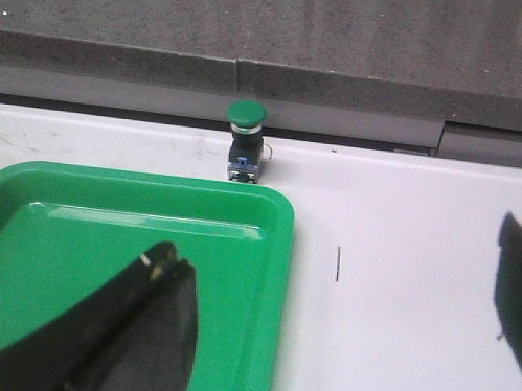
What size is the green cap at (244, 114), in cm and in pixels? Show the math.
Real span ≈ 3.6 cm
Endpoints: (227, 114), (266, 114)
Apparent span = 266 − 227 = 39 px
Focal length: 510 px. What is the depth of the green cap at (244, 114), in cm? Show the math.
Distance = focal length × real span / apparent span = 510 × 3.6 / 39 = 47.1 cm
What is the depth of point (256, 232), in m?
0.46
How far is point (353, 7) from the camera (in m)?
0.67
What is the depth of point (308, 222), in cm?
48.1
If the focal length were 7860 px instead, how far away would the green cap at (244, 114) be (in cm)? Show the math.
Distance = focal length × real span / apparent span = 7860 × 3.6 / 39 = 725.5 cm
